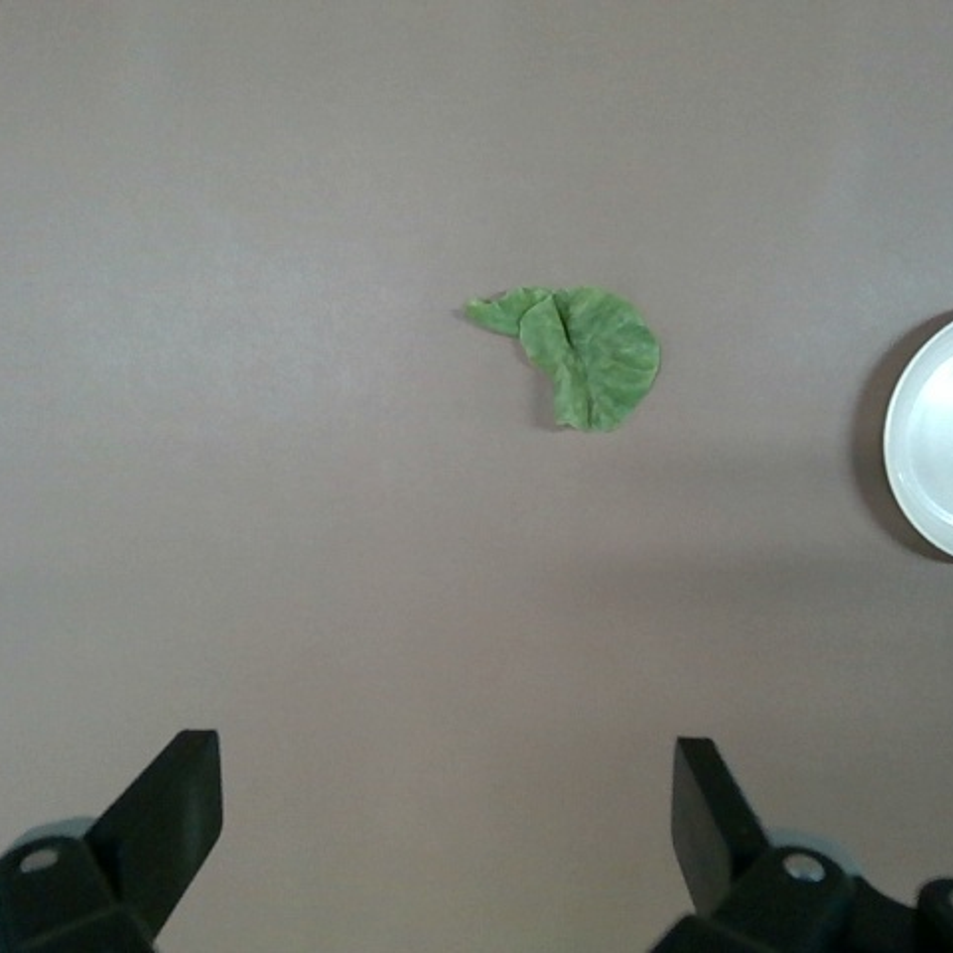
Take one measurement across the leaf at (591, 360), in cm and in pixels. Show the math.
Physical size ≈ 11.8 cm
Edge pixels: (533, 288), (632, 410)
Size in the image = √((632 - 533)² + (410 - 288)²) = 157 px
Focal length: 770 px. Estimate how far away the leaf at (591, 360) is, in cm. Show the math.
Depth = focal length · physical size / size in the image = 770 · 11.8 / 157 = 57.9 cm
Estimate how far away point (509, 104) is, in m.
0.558
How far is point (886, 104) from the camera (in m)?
0.559
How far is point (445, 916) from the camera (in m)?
0.641
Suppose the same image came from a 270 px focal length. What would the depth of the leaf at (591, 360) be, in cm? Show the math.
Depth = focal length · physical size / size in the image = 270 · 11.8 / 157 = 20.3 cm
